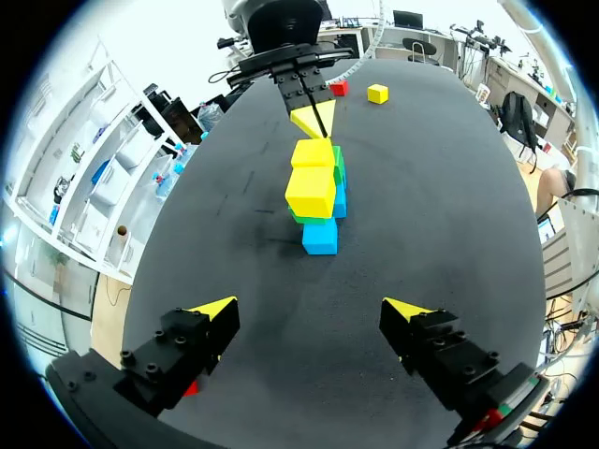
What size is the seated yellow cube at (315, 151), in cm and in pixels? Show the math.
Actual size ≈ 3.3 cm
Edges: (293, 153), (333, 151)
Size in the image = √((333 − 293)² + (153 − 151)²) = 40 px
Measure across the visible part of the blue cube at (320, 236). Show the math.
Actual size ≈ 3.2 cm
Edges: (303, 236), (337, 236)
Size in the image = 337 − 303 = 34 px
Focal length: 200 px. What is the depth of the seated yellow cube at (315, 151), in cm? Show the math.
Depth = focal length × actual size ÷ size in the image = 200 × 3.3 ÷ 40 = 16.5 cm
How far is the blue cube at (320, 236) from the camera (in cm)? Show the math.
Depth = focal length × actual size ÷ size in the image = 200 × 3.2 ÷ 34 = 18.8 cm
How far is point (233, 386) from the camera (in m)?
0.158
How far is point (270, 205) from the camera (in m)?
0.256
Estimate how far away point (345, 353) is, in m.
0.158
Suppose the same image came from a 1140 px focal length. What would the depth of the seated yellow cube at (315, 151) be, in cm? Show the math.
Depth = focal length × actual size ÷ size in the image = 1140 × 3.3 ÷ 40 = 94.0 cm
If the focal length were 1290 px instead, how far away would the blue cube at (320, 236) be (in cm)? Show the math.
Depth = focal length × actual size ÷ size in the image = 1290 × 3.2 ÷ 34 = 121.4 cm
